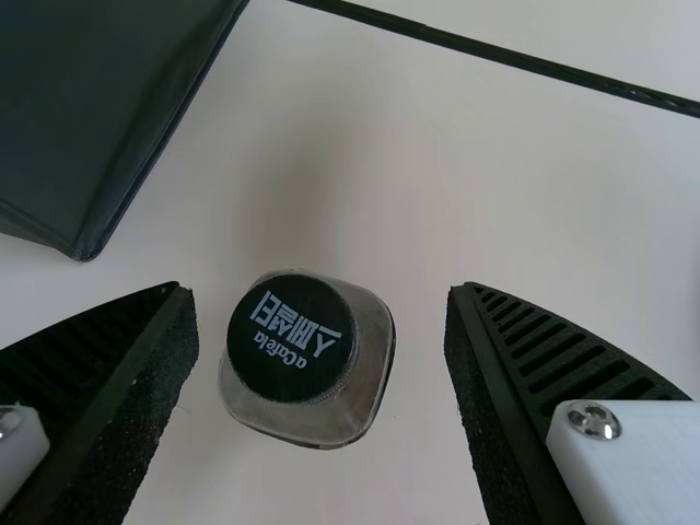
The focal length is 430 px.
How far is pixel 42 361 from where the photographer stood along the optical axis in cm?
8.4

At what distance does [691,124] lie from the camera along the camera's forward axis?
0.331 m

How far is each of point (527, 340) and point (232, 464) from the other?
226 mm

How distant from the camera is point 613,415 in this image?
0.067 meters

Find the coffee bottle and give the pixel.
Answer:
[362,383]

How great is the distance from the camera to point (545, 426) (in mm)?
72

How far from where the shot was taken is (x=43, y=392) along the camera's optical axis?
0.252 ft

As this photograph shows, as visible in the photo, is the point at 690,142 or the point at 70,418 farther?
the point at 690,142

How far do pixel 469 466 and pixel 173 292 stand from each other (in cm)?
22.2

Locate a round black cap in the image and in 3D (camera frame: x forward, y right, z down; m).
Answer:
(292, 337), at (0.120, -0.016, 0.023)

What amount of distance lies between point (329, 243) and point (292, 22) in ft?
0.663

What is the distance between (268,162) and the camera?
1.050 feet

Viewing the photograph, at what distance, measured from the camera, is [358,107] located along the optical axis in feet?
1.098

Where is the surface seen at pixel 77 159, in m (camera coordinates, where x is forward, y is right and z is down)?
(0.260, -0.168, -0.059)

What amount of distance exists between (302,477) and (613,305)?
0.233m

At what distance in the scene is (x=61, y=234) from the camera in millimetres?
276

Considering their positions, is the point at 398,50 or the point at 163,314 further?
the point at 398,50

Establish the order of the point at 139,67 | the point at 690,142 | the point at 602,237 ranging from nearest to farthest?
the point at 139,67, the point at 602,237, the point at 690,142

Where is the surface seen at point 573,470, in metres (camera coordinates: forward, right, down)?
(0.062, 0.033, 0.032)
